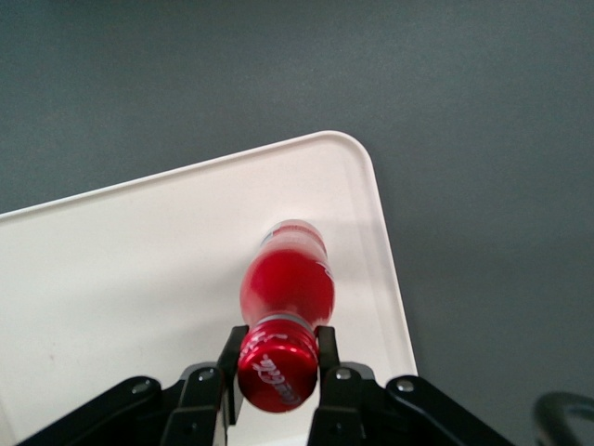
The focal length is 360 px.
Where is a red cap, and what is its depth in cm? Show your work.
Pixel: (277, 371)
Endpoints: (277, 319), (277, 412)
Size in pixels = 412 - 319 = 93 px
Actual size: about 3.0 cm
Depth = focal length * actual size / size in pixels = 360 * 3.0 / 93 = 11.6 cm
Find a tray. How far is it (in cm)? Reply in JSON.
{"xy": [122, 274], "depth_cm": 30.4}
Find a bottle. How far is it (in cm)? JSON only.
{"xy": [288, 285], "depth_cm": 16.2}
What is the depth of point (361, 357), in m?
0.316
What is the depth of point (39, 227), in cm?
29.8
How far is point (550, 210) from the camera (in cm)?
30.2
